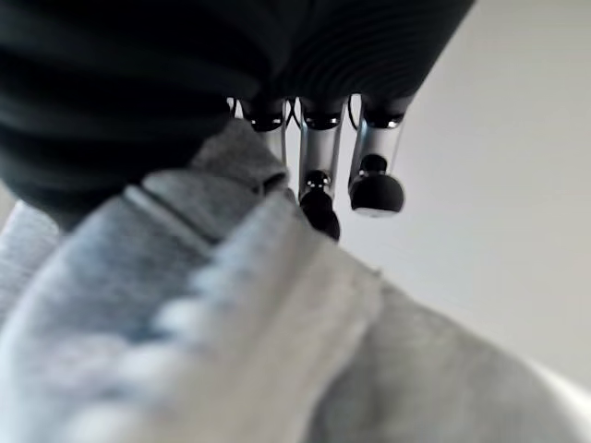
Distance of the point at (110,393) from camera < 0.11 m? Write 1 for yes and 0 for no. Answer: 1
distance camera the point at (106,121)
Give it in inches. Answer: Close to 2.0 in.
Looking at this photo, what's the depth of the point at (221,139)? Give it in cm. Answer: Its depth is about 8.0 cm.
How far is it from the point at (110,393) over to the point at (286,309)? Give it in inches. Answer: Roughly 1.4 in in a straight line.
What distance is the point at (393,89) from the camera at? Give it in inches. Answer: It's 3.4 in away.
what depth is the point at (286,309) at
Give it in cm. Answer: Roughly 6.4 cm from the viewpoint.
